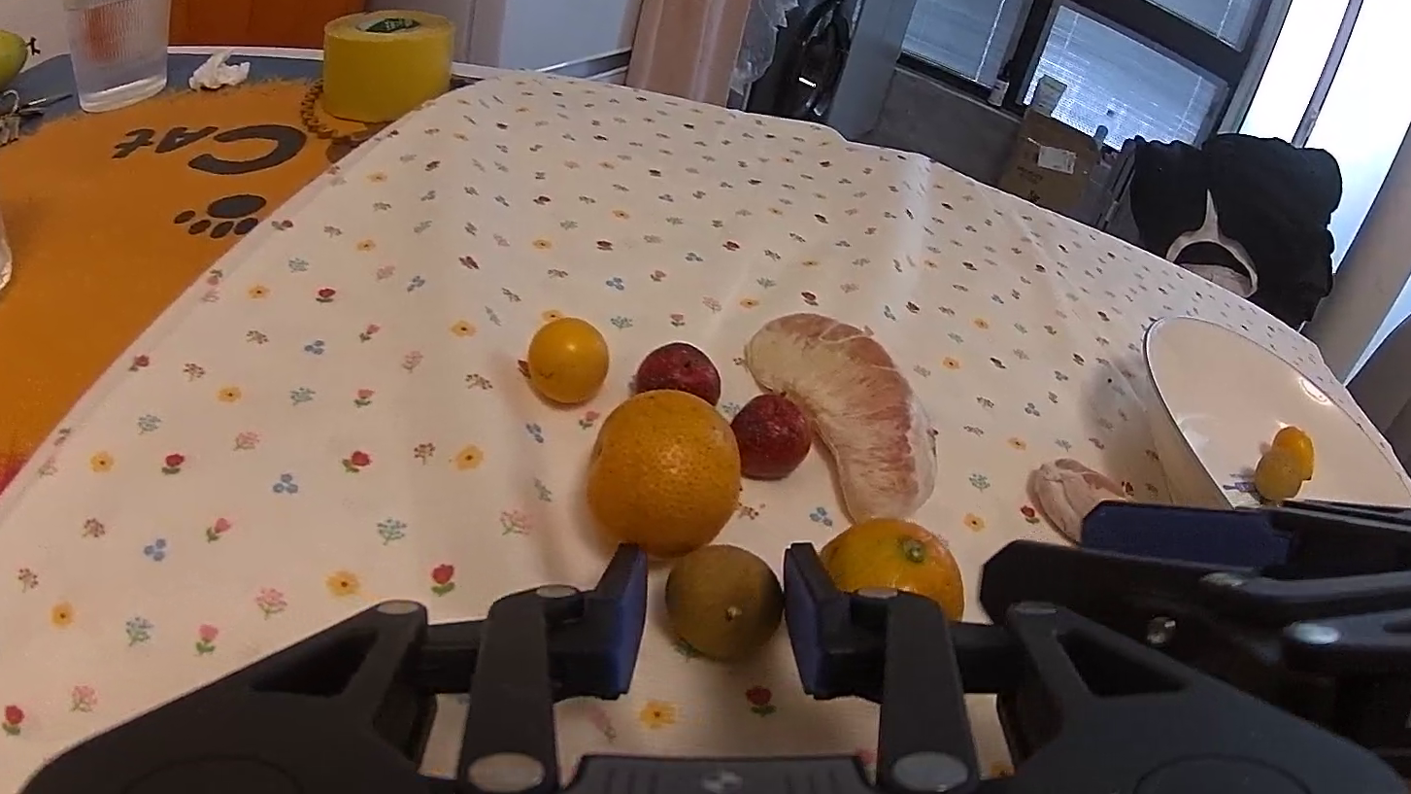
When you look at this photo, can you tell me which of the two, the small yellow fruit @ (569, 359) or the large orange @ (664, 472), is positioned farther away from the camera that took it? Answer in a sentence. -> Out of the small yellow fruit @ (569, 359) and the large orange @ (664, 472), the one further from the camera is the small yellow fruit.
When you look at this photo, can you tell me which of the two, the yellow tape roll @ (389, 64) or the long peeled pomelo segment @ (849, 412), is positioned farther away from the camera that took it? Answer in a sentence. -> Out of the yellow tape roll @ (389, 64) and the long peeled pomelo segment @ (849, 412), the one further from the camera is the yellow tape roll.
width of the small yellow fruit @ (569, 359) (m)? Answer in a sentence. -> The estimated width of the small yellow fruit @ (569, 359) is 0.025 meters.
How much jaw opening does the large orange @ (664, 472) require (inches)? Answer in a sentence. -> The width across the large orange @ (664, 472) works out to 1.4 inches.
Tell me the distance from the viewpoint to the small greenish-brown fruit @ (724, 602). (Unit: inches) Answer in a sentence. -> Seen from the camera, the small greenish-brown fruit @ (724, 602) lies at a depth of 6.1 inches.
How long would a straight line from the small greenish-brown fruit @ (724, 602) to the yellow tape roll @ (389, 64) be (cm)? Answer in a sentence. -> Taking depth into account, the small greenish-brown fruit @ (724, 602) and the yellow tape roll @ (389, 64) are 34.4 centimeters apart.
